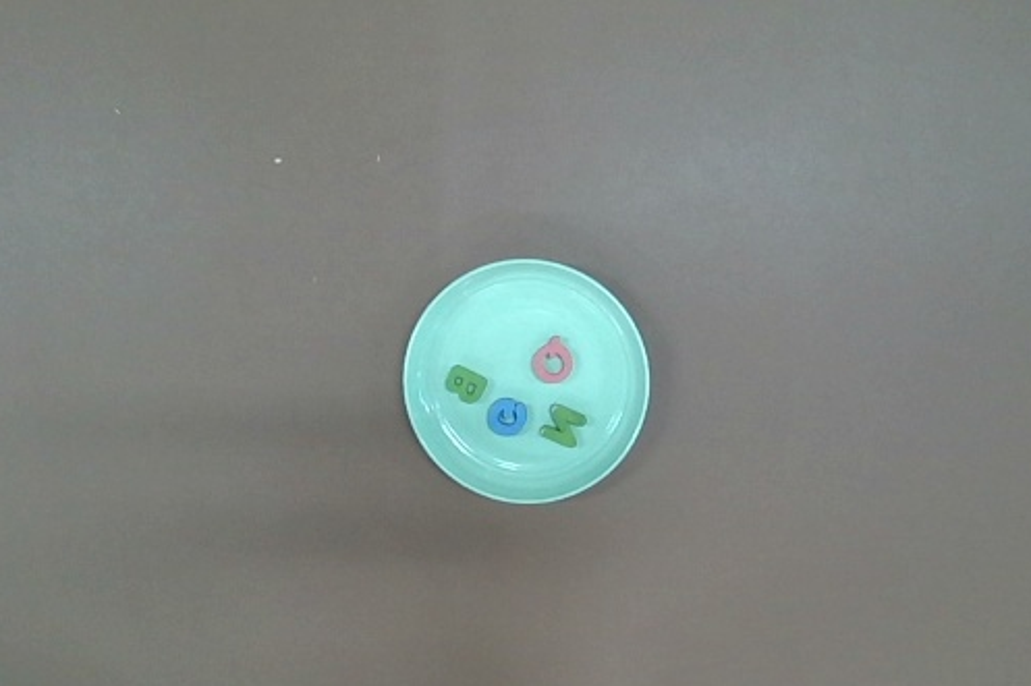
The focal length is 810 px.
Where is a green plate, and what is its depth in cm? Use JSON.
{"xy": [525, 365], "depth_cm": 66.4}
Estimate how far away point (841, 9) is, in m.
0.607
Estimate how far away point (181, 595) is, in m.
0.717
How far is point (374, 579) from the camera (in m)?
0.708
